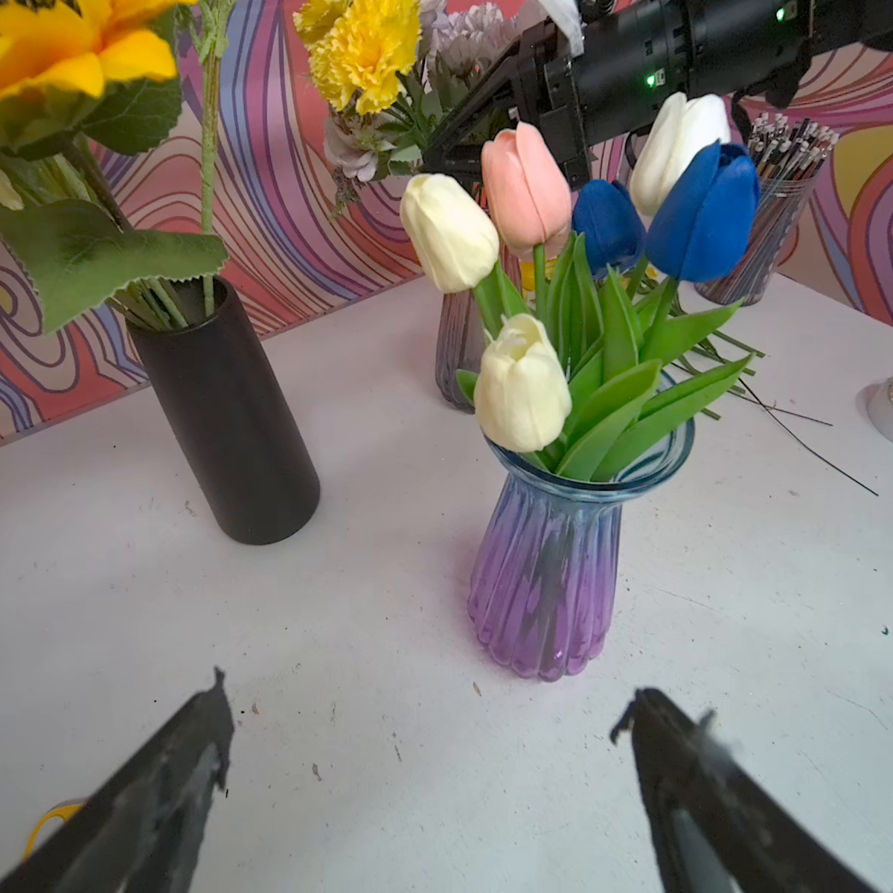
If the items were listed from top to bottom as they appear in the image, would the purple vase at (547, 562) come after the black vase at (209, 370)?
yes

If I nudge the black vase at (209, 370) horizontally to increase its separation from the gripper, does it move left or right?
left

Which gripper side, right or left, should face the purple vase at (547, 562) for a sideways push, as the camera sees it?
right

If things can only be pushed leftward in the camera's view, which of the purple vase at (547, 562) or the black vase at (209, 370) should be pushed to widen the gap between them?
the black vase

